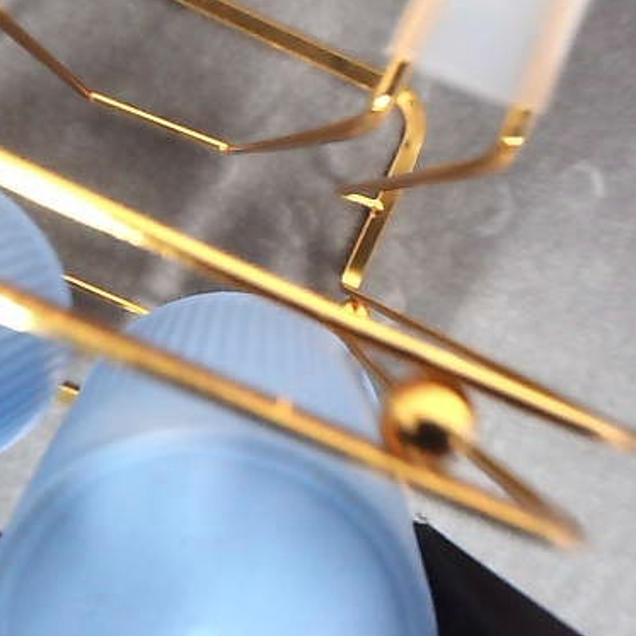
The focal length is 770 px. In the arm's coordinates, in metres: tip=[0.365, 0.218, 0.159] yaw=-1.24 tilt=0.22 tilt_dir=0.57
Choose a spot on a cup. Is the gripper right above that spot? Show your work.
Cup: pixel (202, 633)
Spot straight below the gripper: (214, 557)
Error right in the image: about -0.001 m
Error up in the image: about 0.004 m
Image right, in the arm's axes = (cos(yaw), sin(yaw)) = (cos(-1.24), sin(-1.24)) = (0.325, -0.946)
Image up, in the arm's axes = (-sin(yaw), cos(yaw)) = (0.946, 0.325)
Move = error right * image right + error up * image up = -0.001 * (0.325, -0.946) + 0.004 * (0.946, 0.325) = (0.003, 0.002) m
New position = tip + move = (0.365, 0.218) + (0.003, 0.002) = (0.368, 0.220) m
Distance to move = sqrt(0.003^2 + 0.002^2) = 0.004 m
Lined up (within 0.02 m)? 0.004 < 0.02, so yes
